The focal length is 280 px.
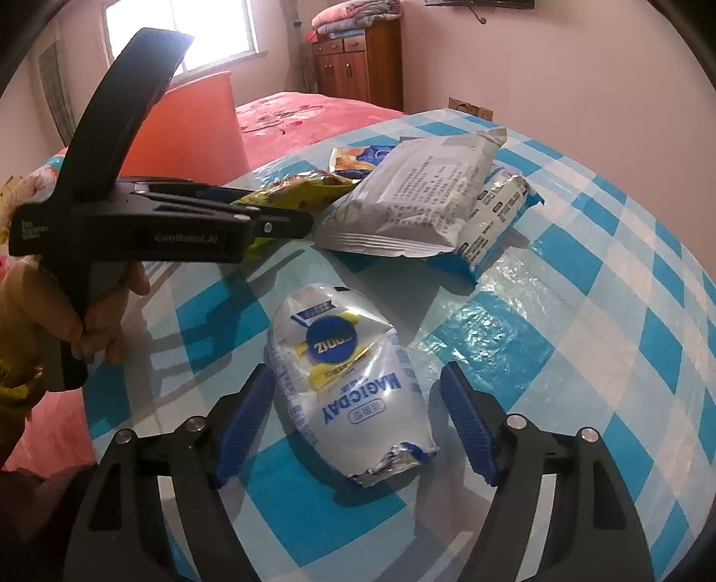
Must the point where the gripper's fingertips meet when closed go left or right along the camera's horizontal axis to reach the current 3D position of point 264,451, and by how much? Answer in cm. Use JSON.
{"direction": "left", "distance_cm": 4.5}

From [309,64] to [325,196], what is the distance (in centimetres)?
279.9

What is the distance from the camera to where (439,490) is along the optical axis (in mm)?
91

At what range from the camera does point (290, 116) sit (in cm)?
79.6

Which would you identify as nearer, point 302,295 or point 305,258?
point 302,295

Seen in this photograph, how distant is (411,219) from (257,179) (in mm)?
197

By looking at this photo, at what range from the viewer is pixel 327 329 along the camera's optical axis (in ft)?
0.382

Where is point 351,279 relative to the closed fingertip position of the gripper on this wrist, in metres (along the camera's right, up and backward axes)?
(-0.007, 0.047, -0.033)

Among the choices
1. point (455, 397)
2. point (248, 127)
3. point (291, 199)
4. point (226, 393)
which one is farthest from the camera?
point (248, 127)

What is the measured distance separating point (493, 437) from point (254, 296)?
146 millimetres

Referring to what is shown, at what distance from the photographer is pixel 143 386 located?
124 mm

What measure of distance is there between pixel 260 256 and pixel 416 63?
202.4cm

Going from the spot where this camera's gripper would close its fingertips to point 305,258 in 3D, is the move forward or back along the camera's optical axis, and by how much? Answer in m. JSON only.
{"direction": "forward", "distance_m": 0.047}

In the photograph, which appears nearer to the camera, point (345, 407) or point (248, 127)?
point (345, 407)

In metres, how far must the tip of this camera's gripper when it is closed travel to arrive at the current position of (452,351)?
0.045

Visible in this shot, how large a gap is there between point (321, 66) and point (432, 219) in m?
2.619

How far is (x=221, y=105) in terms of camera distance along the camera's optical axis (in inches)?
9.16

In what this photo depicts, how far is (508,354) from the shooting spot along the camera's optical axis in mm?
125

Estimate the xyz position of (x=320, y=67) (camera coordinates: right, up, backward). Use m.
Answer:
(-0.361, 2.046, -1.810)

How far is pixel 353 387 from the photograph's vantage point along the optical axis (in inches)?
3.87

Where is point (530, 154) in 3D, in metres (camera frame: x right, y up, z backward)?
(0.221, 0.184, -0.273)

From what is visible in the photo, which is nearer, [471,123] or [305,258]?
[305,258]

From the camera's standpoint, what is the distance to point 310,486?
96 mm

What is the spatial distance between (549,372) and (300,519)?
0.139m

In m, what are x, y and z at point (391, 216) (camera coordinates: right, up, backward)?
(0.016, 0.042, -0.139)

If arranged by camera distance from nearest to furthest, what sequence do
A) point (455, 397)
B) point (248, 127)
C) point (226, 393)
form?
1. point (455, 397)
2. point (226, 393)
3. point (248, 127)

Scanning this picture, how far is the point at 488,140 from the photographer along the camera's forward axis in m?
0.155
